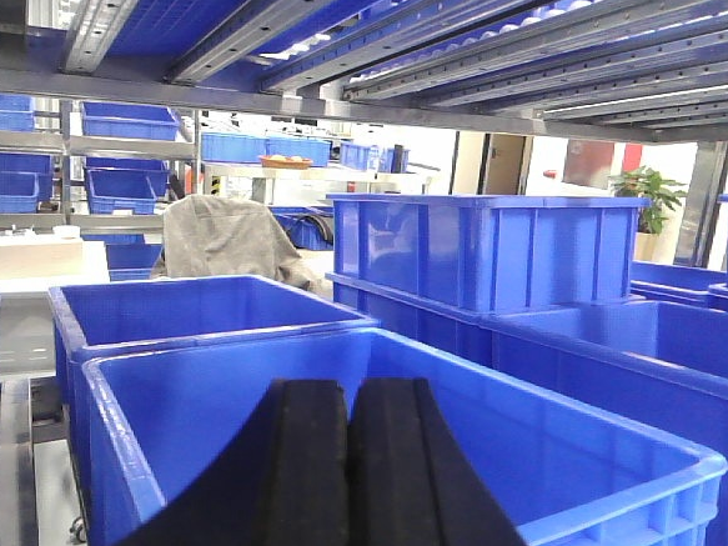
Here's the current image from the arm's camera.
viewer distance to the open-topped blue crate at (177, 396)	606 mm.
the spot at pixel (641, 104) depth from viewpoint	1087 mm.
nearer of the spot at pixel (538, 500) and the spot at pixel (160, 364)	The spot at pixel (538, 500).
